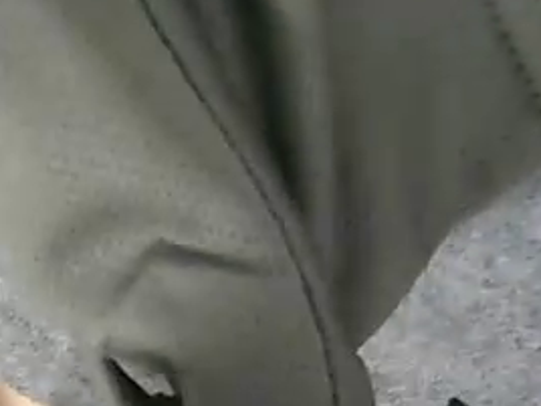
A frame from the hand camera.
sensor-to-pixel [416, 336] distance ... 189 millimeters
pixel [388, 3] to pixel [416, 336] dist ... 77 millimeters
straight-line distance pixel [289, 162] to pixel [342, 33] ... 21 millimeters
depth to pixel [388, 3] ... 139 millimeters
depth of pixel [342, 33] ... 140 millimeters
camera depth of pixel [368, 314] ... 161 millimeters
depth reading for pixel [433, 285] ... 181 millimeters
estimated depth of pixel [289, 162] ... 146 millimeters
